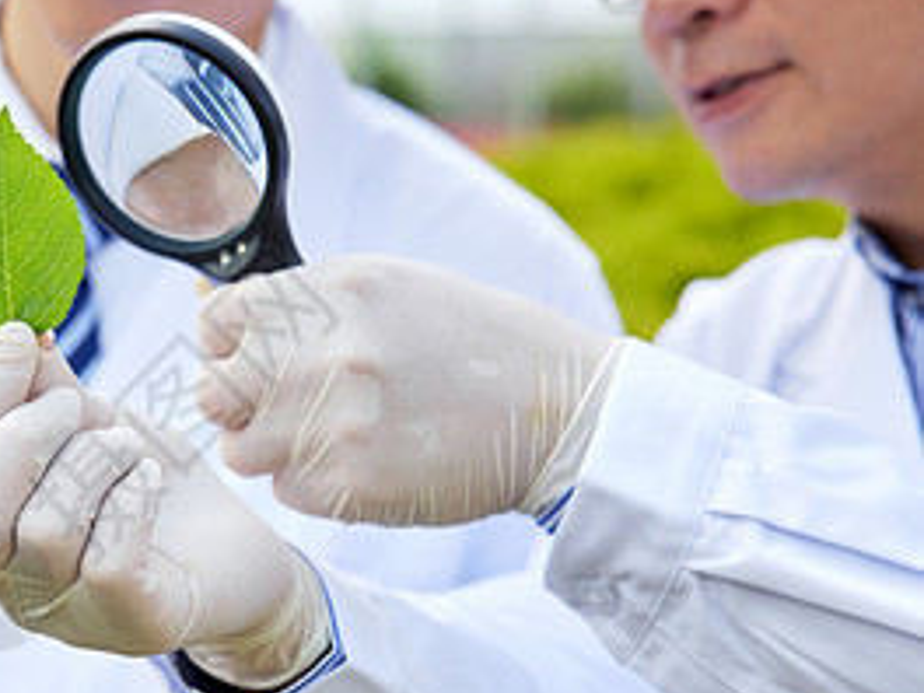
The distance from the camera to the green leaf is 835 millimetres.
Seen from the camera, the white latex glove at 393,390 lies at a depth of 889 millimetres.
The distance between the lens and the magnifying glass is 873 millimetres.
In camera coordinates, pixel 645,484 has a depth of 870 millimetres.
